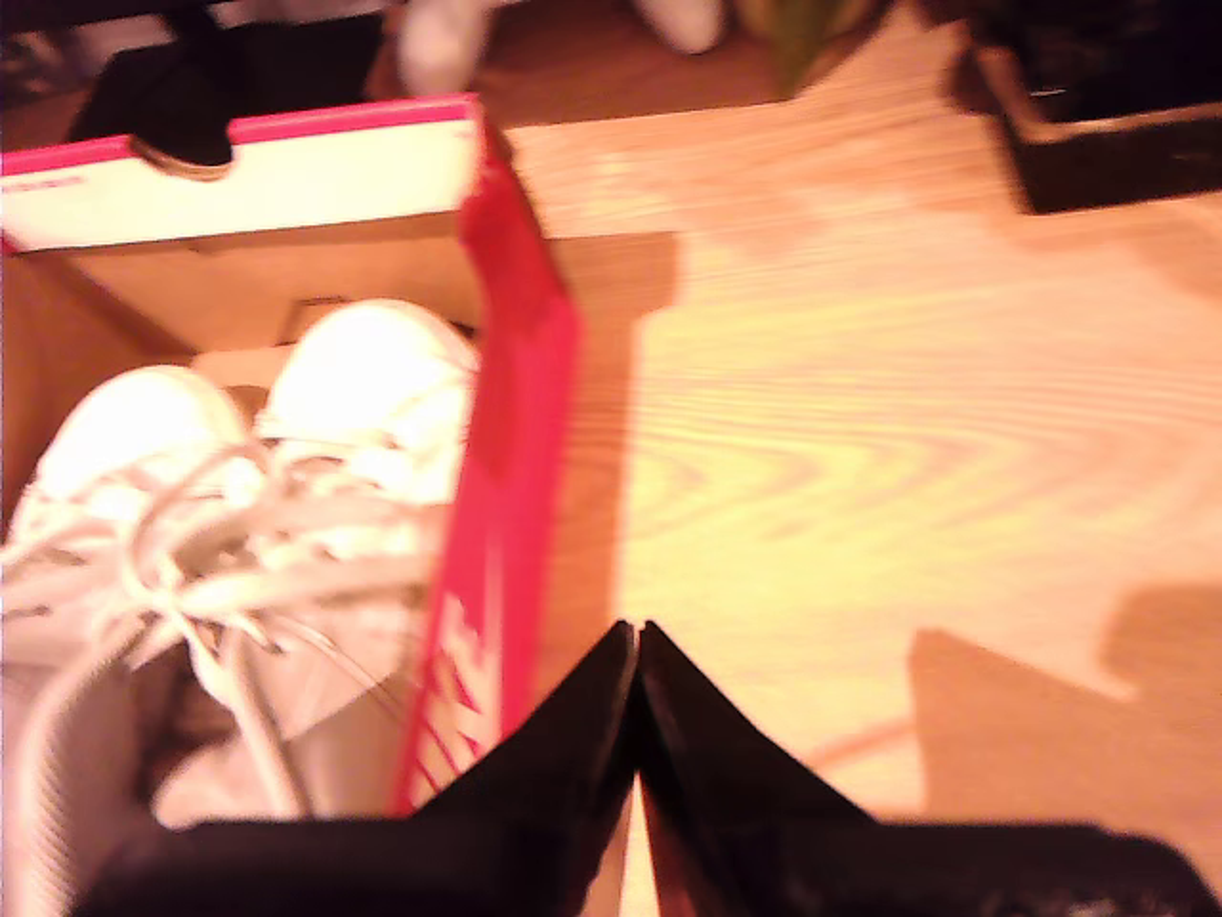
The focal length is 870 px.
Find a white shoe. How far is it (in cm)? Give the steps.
Pixel: (443, 33)
Edge pixels: (398, 47), (484, 47)
Apparent size = 484 - 398 = 86 px
True size: about 4.2 cm
Depth = focal length * true size / apparent size = 870 * 4.2 / 86 = 42.5 cm
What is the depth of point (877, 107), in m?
0.373
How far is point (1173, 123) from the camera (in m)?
0.281
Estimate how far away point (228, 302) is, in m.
0.360
